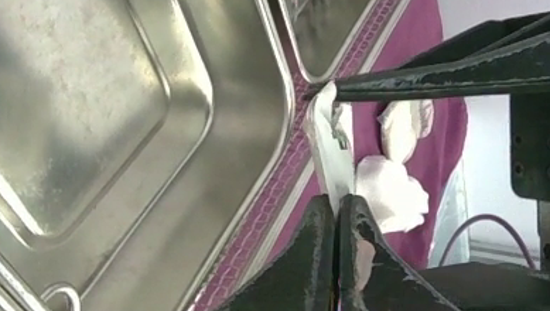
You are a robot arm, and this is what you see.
need distance the spot at <249, 89> to the spot at <454, 57>
A) 8.2 inches B) 5.5 inches
B
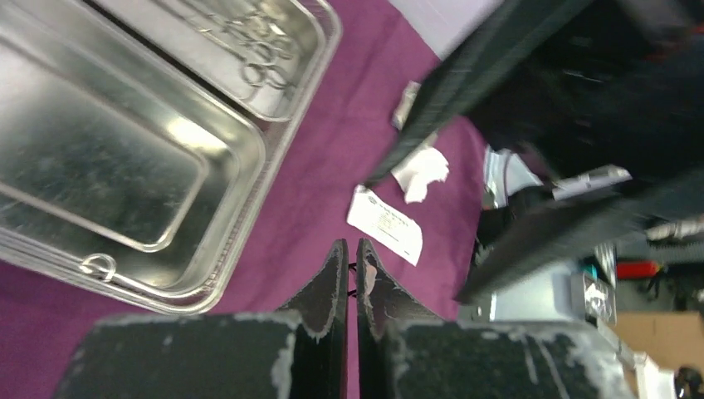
need distance the spot at <559, 299> to the spot at <686, 62>
A) 30.2 inches B) 18.3 inches C) 49.9 inches D) 11.0 inches
A
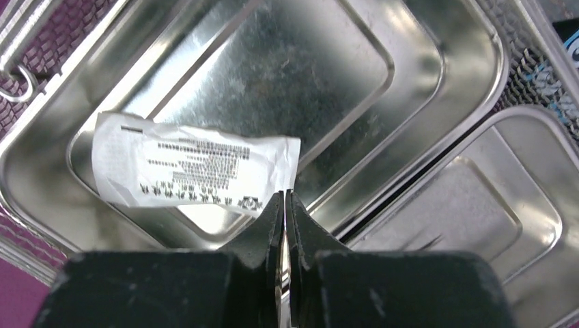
need distance the spot at <228, 111> to the spot at <426, 148>
A) 2.0 inches B) 3.0 inches C) 1.3 inches D) 4.6 inches
D
